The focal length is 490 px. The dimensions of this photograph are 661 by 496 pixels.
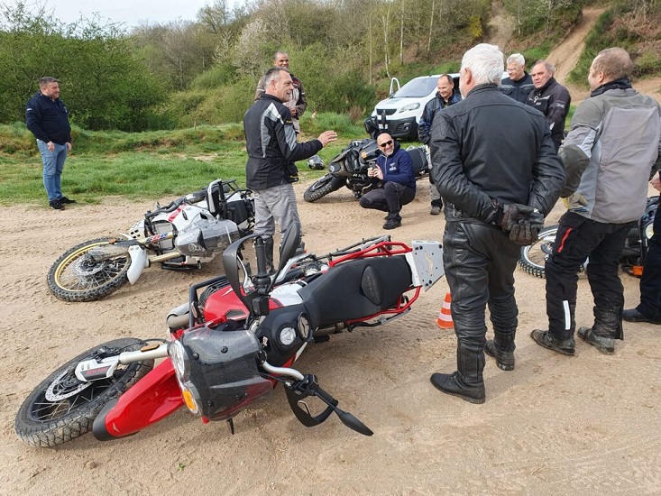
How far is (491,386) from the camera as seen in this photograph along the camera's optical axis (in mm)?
3045

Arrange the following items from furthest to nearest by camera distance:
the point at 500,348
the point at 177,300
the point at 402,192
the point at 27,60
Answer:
the point at 27,60
the point at 402,192
the point at 177,300
the point at 500,348

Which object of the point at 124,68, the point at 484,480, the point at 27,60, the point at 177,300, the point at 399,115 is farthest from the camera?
the point at 124,68

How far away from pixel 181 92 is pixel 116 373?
3574 cm

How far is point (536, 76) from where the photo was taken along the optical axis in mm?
5566

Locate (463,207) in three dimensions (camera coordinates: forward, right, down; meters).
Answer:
(2.55, 0.70, -0.21)

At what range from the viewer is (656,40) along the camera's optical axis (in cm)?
2402

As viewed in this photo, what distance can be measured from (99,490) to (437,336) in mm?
2387

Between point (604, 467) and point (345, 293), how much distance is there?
5.21ft

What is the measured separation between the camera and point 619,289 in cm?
336

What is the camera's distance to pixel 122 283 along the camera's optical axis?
457cm

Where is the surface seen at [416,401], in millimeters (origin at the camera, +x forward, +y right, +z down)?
(2914, 510, 915)

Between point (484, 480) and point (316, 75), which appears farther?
point (316, 75)

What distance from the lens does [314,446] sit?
257 centimetres

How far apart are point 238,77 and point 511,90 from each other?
31.5 metres

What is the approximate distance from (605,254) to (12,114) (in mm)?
19040

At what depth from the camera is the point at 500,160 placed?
2.54m

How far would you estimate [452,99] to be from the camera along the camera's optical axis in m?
6.57

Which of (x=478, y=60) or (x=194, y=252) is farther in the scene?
(x=194, y=252)

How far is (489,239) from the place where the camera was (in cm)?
262

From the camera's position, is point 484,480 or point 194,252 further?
point 194,252

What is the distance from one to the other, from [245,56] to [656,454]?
1415 inches

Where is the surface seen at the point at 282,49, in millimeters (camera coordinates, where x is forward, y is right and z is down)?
(26812, -2618, -10893)
